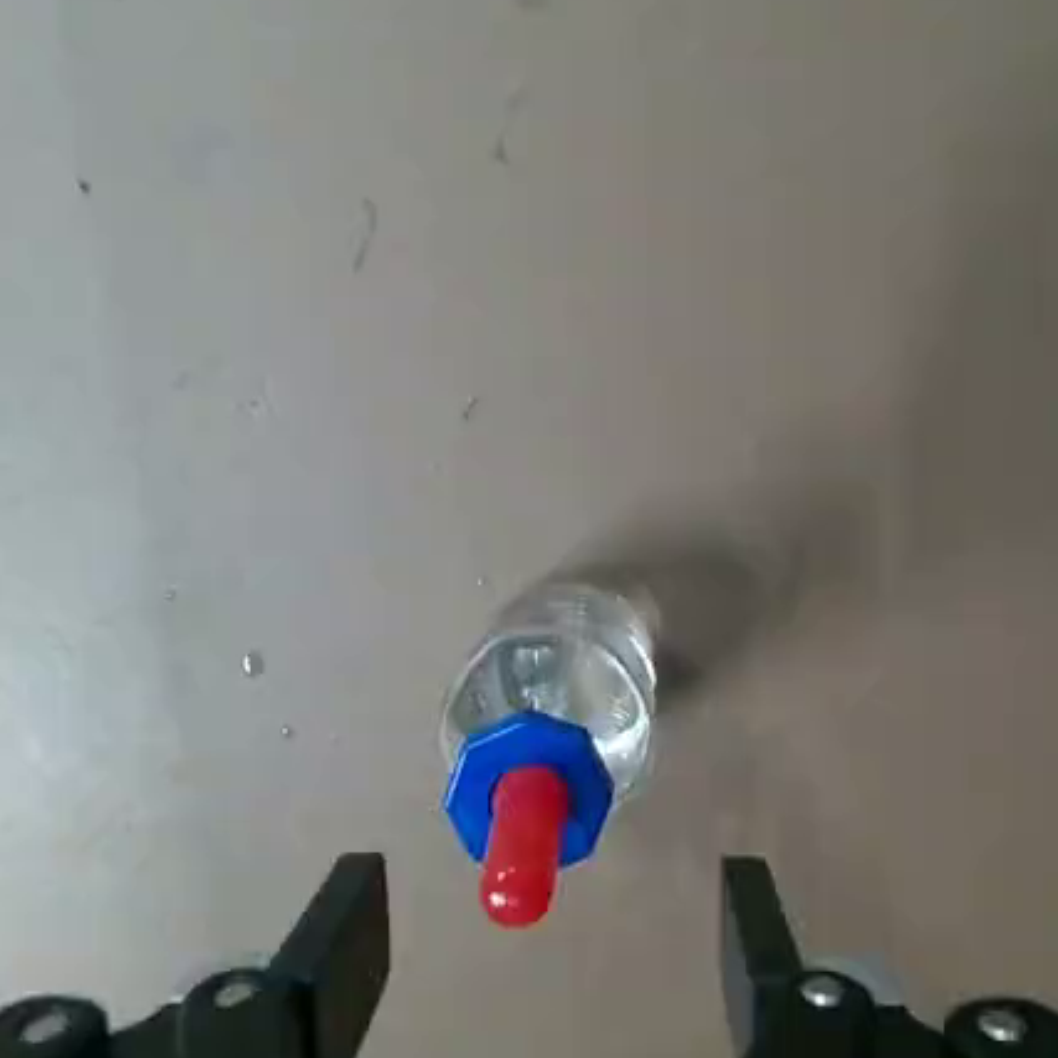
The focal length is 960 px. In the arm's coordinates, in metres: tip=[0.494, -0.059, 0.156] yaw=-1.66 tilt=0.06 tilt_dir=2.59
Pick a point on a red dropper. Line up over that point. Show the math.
Red dropper: pixel (533, 791)
Going straight down, the gripper lands at: (577, 772)
Gap right in the image ≈ -0.008 m
Gap up in the image ≈ 0.000 m
Image right, in the arm's axes = (cos(yaw), sin(yaw)) = (cos(-1.66), sin(-1.66)) = (-0.089, -0.996)
Image up, in the arm's axes = (-sin(yaw), cos(yaw)) = (0.996, -0.089)
Move = gap right * image right + gap up * image up = -0.008 * (-0.089, -0.996) + 0.000 * (0.996, -0.089) = (0.001, 0.008) m
Target = tip + move = (0.494, -0.059) + (0.001, 0.008) = (0.495, -0.051) m
Length of the move = sqrt(0.001^2 + 0.008^2) = 0.008 m
Lined up to begin with (within 0.02 m)? 0.008 < 0.02, so yes
